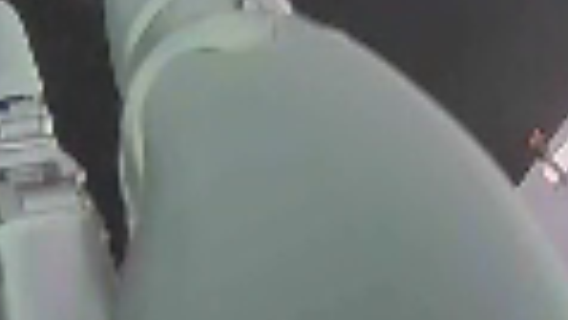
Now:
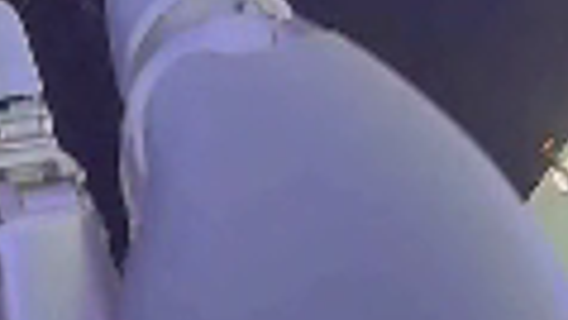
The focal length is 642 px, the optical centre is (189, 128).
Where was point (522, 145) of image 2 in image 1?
[511, 137]
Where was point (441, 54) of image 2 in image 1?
[429, 44]
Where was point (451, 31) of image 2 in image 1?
[439, 21]
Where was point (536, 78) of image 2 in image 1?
[525, 70]
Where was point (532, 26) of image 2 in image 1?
[520, 17]
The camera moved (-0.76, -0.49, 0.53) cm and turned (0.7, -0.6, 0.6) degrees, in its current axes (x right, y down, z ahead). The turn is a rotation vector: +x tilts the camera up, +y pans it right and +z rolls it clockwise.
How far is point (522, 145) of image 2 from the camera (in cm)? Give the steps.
Same point in image 1: (511, 137)
Lens distortion: too large to triangulate
Depth by eye ≈ 110.7 cm
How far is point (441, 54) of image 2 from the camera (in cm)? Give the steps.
Same point in image 1: (429, 44)
Lens distortion: too large to triangulate
Depth by eye ≈ 105.8 cm
